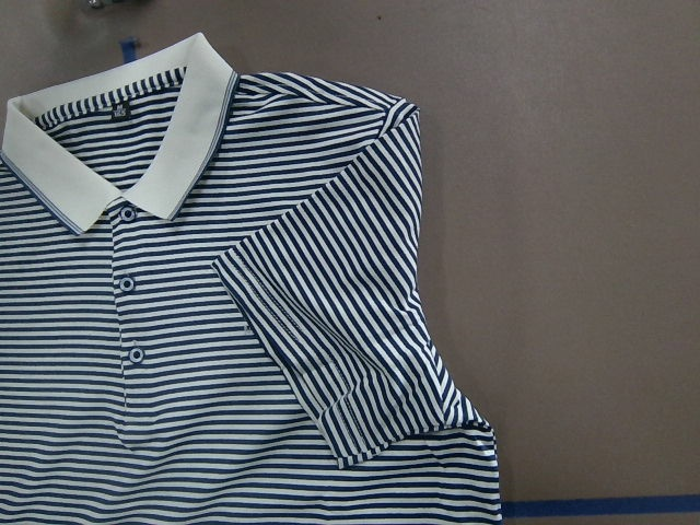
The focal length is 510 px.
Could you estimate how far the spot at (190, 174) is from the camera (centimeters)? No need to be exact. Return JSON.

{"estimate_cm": 35}

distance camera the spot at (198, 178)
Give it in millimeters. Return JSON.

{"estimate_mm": 348}

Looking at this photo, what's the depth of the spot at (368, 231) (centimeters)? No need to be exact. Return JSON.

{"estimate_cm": 32}

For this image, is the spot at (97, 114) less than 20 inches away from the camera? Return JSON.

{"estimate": true}

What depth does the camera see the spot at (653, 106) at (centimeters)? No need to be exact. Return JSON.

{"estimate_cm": 31}

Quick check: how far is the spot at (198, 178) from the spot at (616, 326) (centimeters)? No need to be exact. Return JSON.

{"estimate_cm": 28}

